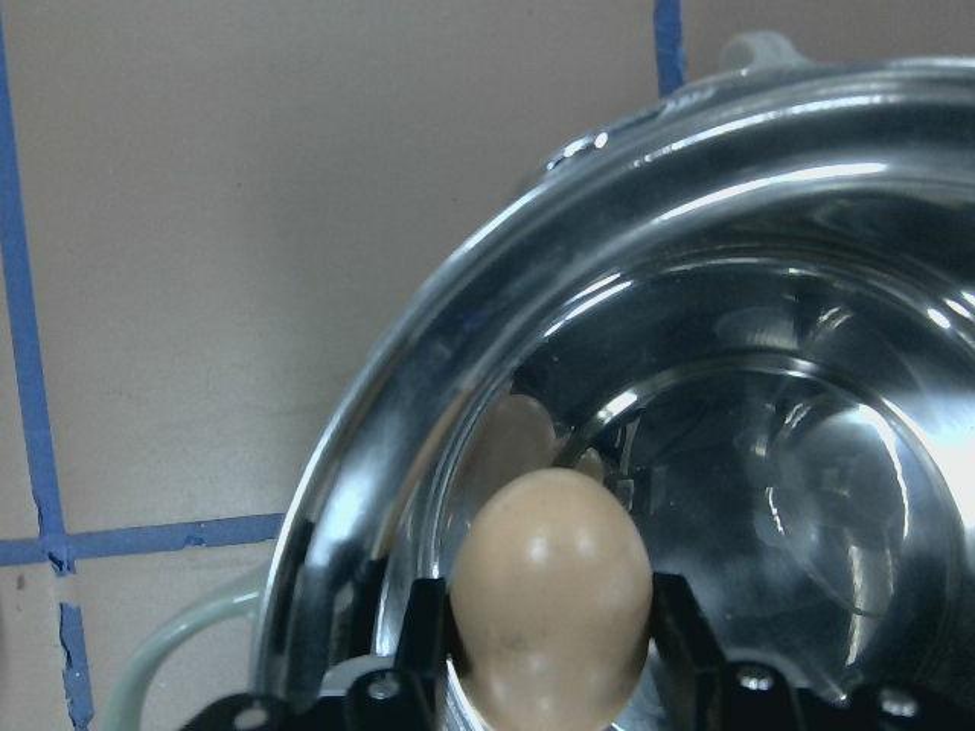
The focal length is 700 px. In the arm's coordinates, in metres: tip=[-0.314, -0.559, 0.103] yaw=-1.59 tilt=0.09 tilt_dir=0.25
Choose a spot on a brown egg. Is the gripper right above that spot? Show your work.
Brown egg: at (550, 582)
Going straight down, the gripper lands at: (546, 620)
Offset right in the image ~ 0.000 m
Offset up in the image ~ 0.016 m
Image right, in the arm's axes = (cos(yaw), sin(yaw)) = (cos(-1.59), sin(-1.59)) = (-0.019, -1.000)
Image up, in the arm's axes = (-sin(yaw), cos(yaw)) = (1.000, -0.019)
Move = offset right * image right + offset up * image up = 0.000 * (-0.019, -1.000) + 0.016 * (1.000, -0.019) = (0.016, 0.000) m
Target = tip + move = (-0.314, -0.559) + (0.016, 0.000) = (-0.298, -0.559) m
Length of the move = sqrt(0.016**2 + 0.000**2) = 0.016 m
Lined up (within 0.02 m)? 0.016 < 0.02, so yes
